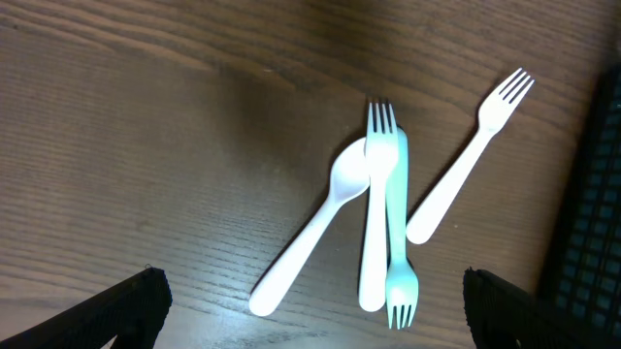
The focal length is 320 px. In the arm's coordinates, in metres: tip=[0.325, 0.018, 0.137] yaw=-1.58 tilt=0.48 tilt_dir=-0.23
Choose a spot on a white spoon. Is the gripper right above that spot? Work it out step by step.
White spoon: at (350, 173)
Where the gripper would land: (288, 220)
Offset right in the picture: about 0.046 m
Offset up in the picture: about 0.037 m
Picture right, in the arm's axes = (cos(yaw), sin(yaw)) = (cos(-1.58), sin(-1.58)) = (-0.009, -1.000)
Picture up, in the arm's axes = (-sin(yaw), cos(yaw)) = (1.000, -0.009)
Move = offset right * picture right + offset up * picture up = 0.046 * (-0.009, -1.000) + 0.037 * (1.000, -0.009) = (0.037, -0.046) m
Goal = tip + move = (0.325, 0.018) + (0.037, -0.046) = (0.362, -0.028) m
Length of the move = sqrt(0.037^2 + (-0.046)^2) = 0.059 m
Lined up (within 0.02 m)? 0.059 >= 0.02, so no
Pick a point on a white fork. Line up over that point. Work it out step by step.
White fork: at (499, 106)
Where the gripper would land: (288, 220)
Offset right in the picture: about 0.168 m
Offset up in the picture: about 0.094 m
Picture right, in the arm's axes = (cos(yaw), sin(yaw)) = (cos(-1.58), sin(-1.58)) = (-0.009, -1.000)
Picture up, in the arm's axes = (-sin(yaw), cos(yaw)) = (1.000, -0.009)
Move = offset right * picture right + offset up * picture up = 0.168 * (-0.009, -1.000) + 0.094 * (1.000, -0.009) = (0.092, -0.169) m
Goal = tip + move = (0.325, 0.018) + (0.092, -0.169) = (0.417, -0.151) m
Length of the move = sqrt(0.092^2 + (-0.169)^2) = 0.192 m
Lined up before the move (within 0.02 m)? 0.192 >= 0.02, so no
